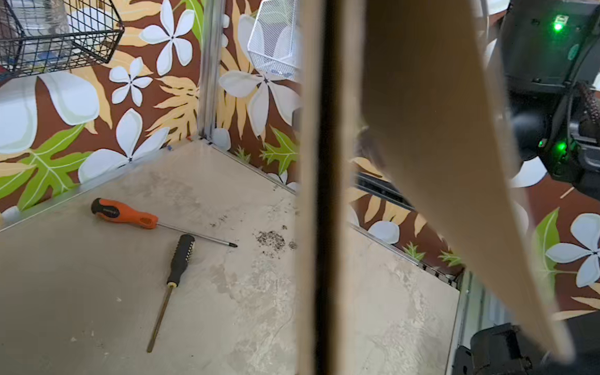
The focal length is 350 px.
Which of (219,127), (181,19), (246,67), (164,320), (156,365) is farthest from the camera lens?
(219,127)

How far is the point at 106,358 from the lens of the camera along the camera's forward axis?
459 mm

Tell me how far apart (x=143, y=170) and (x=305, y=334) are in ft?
2.523

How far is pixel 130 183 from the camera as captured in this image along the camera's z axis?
2.383 ft

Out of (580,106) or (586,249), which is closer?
(580,106)

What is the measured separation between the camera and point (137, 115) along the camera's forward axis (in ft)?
2.534

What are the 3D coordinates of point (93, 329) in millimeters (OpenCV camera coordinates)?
(-280, 181, 485)

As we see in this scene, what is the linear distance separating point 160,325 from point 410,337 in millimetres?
402

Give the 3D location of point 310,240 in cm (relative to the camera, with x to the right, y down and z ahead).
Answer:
(0.2, 1.0, 7.1)

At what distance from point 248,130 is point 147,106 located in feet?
0.805

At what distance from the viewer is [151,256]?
1.963 ft

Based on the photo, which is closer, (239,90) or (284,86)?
(284,86)

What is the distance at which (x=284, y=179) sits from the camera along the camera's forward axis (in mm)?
927

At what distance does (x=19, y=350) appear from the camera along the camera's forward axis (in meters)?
0.446

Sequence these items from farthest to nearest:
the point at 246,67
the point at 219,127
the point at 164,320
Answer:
the point at 219,127 → the point at 246,67 → the point at 164,320

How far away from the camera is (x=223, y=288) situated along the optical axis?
22.85 inches

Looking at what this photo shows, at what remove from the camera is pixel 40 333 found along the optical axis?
46.7 cm

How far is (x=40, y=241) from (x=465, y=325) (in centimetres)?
74.3

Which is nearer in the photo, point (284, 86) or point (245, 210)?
point (245, 210)

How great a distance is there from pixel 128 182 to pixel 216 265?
0.889 feet

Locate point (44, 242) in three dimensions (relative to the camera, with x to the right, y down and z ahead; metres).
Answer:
(-0.406, 0.083, 0.576)

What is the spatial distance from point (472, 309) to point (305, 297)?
0.717m

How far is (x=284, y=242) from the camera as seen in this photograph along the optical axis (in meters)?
0.694
